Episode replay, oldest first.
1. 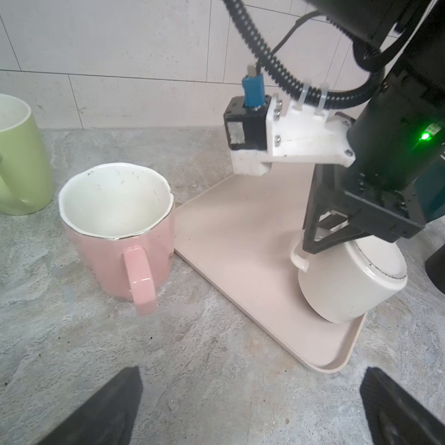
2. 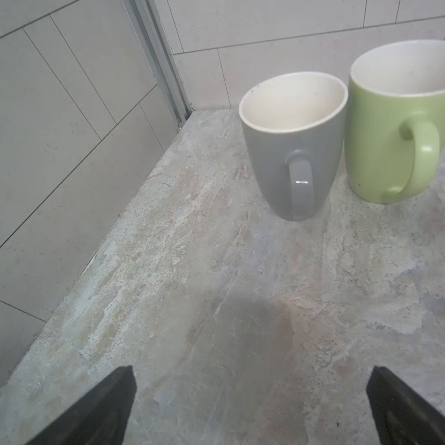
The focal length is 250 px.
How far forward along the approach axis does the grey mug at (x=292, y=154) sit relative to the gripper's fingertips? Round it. Estimated 11 centimetres.
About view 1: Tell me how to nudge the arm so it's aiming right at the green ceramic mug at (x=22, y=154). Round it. Roughly 24 centimetres to the left and 4 centimetres up.
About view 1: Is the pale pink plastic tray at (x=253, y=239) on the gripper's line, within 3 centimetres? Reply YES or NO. NO
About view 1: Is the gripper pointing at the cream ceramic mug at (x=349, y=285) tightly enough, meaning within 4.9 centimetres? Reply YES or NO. NO
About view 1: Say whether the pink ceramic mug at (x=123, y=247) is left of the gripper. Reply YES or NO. YES
